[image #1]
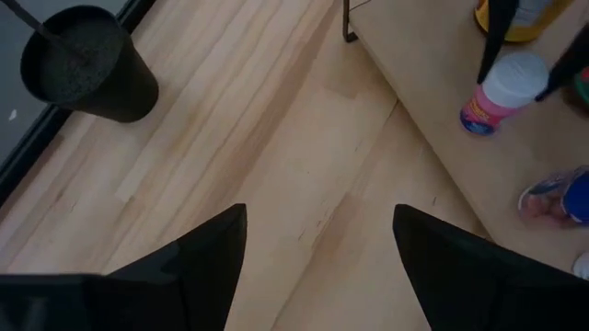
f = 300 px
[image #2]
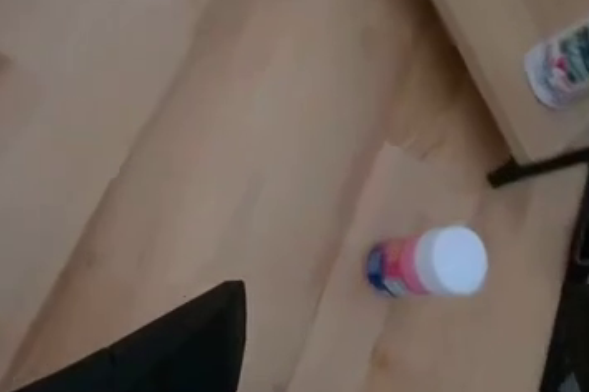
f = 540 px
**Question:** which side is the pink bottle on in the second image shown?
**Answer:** Right

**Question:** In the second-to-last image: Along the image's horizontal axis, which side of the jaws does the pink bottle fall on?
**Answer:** Right

